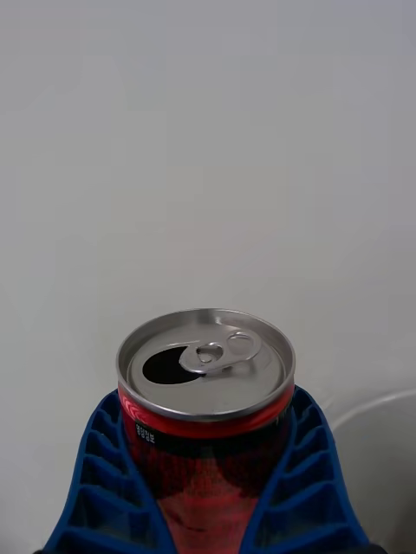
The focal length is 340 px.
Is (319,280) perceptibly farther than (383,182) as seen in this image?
Yes

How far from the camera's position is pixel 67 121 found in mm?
319

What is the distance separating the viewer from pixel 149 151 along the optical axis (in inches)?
11.99

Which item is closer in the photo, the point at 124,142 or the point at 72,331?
the point at 124,142

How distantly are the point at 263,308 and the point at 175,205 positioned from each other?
4.86 inches

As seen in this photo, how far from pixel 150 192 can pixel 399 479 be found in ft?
1.138

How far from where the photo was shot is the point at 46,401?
1.481 feet

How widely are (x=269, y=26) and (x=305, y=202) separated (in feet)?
0.452

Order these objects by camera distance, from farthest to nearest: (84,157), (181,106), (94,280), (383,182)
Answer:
(94,280)
(84,157)
(181,106)
(383,182)

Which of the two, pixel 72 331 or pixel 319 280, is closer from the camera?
pixel 319 280

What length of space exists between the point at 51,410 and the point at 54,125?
1.173 feet

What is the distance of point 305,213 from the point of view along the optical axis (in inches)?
10.89

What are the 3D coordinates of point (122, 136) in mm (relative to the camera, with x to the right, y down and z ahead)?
(-77, -129, 308)

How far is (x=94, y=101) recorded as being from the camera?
1.011 feet

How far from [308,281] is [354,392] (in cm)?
12.1

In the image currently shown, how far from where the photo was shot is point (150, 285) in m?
0.338

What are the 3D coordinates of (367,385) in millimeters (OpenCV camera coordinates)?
(150, 101, 315)

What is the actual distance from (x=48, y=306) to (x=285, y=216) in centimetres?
28.0

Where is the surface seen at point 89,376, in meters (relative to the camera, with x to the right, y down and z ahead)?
(-0.142, 0.119, 0.409)

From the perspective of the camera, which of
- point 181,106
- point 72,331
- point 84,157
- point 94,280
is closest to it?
point 181,106

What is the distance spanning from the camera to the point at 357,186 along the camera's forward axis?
26.2 centimetres

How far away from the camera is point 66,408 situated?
44.6 centimetres

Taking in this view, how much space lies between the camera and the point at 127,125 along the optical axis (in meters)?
0.305
